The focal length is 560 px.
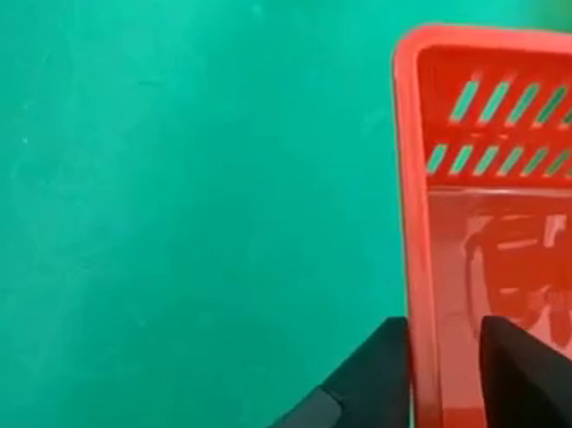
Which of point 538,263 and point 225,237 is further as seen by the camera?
point 225,237

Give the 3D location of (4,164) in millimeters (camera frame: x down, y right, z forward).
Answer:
(-15, -85, 190)

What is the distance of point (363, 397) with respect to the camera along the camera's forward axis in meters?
0.069

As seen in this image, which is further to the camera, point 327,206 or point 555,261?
point 327,206

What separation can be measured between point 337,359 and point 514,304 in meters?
0.089

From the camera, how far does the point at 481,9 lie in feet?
1.199

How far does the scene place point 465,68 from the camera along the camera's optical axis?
118 mm

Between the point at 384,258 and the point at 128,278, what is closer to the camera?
the point at 128,278

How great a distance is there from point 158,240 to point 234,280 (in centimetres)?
3.0

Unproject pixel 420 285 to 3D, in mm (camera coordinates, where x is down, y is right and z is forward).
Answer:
(12, 23, 93)

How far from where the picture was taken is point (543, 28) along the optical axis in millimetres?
406

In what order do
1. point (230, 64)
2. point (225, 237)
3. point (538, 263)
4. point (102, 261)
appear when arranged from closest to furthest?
point (538, 263)
point (102, 261)
point (225, 237)
point (230, 64)

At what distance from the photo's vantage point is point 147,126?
0.218 metres

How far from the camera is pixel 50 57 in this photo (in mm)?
209

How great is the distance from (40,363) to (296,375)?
8.5cm

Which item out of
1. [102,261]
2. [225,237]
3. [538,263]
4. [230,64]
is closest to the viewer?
[538,263]

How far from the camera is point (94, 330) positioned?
0.186 meters

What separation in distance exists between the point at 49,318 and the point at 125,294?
23mm

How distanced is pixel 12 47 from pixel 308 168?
113 mm

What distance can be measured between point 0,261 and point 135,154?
56 millimetres

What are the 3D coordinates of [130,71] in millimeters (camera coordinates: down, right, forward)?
(-52, -55, 222)

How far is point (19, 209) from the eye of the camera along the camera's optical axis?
0.188 meters

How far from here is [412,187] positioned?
0.333 feet
